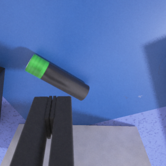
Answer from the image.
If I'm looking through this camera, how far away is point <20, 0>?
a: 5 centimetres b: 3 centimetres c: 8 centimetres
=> c
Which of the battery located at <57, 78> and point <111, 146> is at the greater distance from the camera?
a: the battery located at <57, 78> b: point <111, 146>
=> b
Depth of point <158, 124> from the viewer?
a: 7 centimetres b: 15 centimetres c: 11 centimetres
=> b
